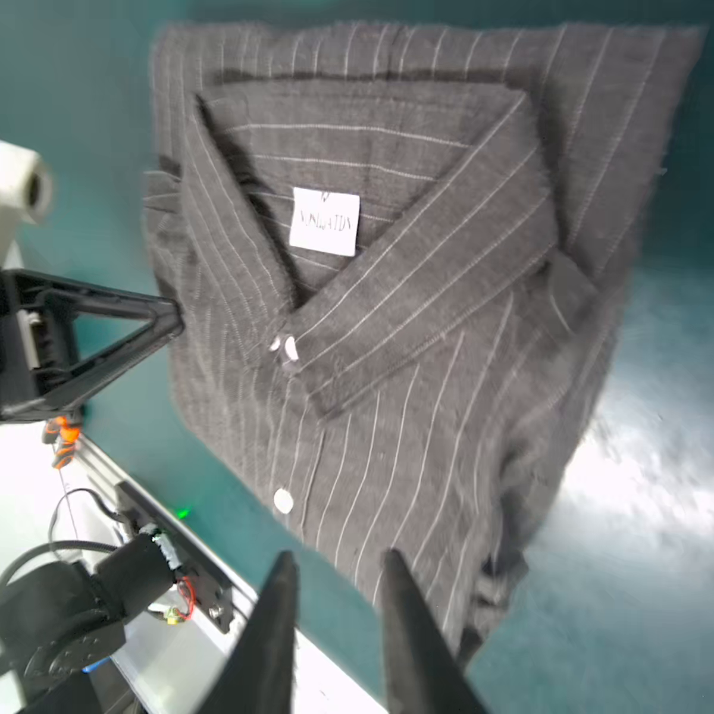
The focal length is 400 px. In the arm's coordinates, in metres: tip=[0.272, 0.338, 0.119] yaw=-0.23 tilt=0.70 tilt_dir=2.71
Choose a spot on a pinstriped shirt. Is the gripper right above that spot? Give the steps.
Pinstriped shirt: pixel (388, 380)
Going straight down, the gripper lands at: (447, 439)
Gap right in the image ≈ -0.025 m
Gap up in the image ≈ 0.016 m
Image right, in the arm's axes = (cos(yaw), sin(yaw)) = (cos(-0.23), sin(-0.23)) = (0.974, -0.228)
Image up, in the arm's axes = (-sin(yaw), cos(yaw)) = (0.228, 0.974)
Move = gap right · image right + gap up · image up = -0.025 · (0.974, -0.228) + 0.016 · (0.228, 0.974) = (-0.021, 0.021) m
Goal = tip + move = (0.272, 0.338) + (-0.021, 0.021) = (0.251, 0.359) m
Length of the move = √((-0.021)² + 0.021²) = 0.030 m
Lined up (within 0.02 m)? 0.030 ≥ 0.02, so no
